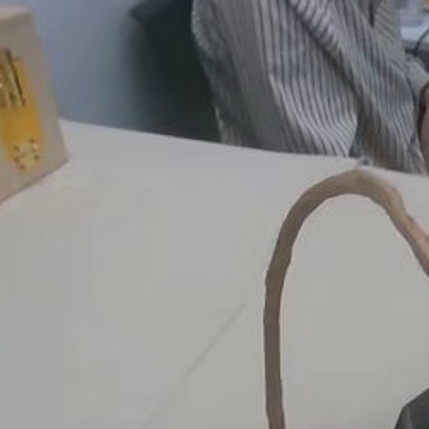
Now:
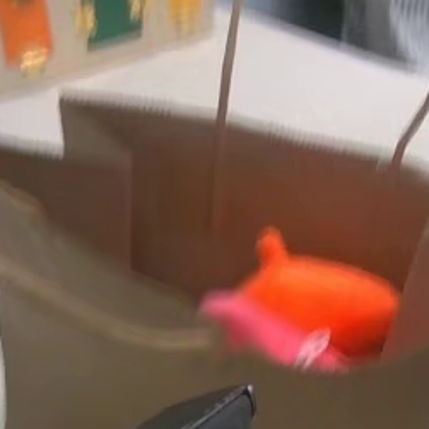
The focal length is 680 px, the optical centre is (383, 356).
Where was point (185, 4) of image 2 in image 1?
[23, 132]
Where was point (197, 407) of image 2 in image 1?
on the gripper
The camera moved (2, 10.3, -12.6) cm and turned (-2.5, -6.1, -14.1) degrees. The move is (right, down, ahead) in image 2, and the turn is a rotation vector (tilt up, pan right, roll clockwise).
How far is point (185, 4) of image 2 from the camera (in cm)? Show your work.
Match in image 1: (23, 132)
Lens distortion: too large to triangulate
Depth ≈ 77.5 cm
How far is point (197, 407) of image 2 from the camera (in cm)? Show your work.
Match in image 1: it moves with the camera, so can't triangulate
Depth ≈ 8.6 cm
